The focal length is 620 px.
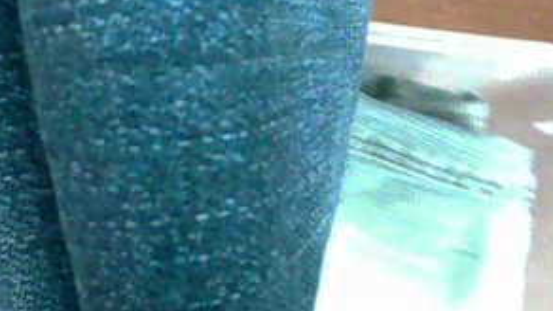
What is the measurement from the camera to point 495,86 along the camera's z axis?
0.312 meters

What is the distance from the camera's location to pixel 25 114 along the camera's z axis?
0.065m

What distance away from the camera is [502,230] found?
0.259m

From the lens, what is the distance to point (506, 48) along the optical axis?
0.281 m

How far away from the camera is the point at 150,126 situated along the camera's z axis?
5.9 centimetres

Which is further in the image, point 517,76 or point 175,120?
point 517,76

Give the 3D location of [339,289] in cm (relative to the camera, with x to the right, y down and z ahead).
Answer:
(2.5, 5.4, 25.7)

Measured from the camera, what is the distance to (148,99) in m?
0.059

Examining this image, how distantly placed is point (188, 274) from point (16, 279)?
0.021m

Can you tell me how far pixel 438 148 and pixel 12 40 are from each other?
0.205 m

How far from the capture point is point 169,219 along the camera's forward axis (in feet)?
0.199

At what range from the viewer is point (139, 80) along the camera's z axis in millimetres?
59

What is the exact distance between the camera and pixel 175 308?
0.202 ft

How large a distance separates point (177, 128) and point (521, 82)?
0.272m

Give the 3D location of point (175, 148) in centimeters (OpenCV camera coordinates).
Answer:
(-1.0, -0.1, 6.0)

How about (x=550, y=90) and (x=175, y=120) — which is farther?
(x=550, y=90)

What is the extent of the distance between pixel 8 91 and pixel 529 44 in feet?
0.855

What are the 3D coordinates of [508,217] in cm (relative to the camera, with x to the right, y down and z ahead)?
(8.8, 2.4, 25.7)

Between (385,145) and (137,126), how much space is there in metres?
0.194

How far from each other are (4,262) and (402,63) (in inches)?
9.77
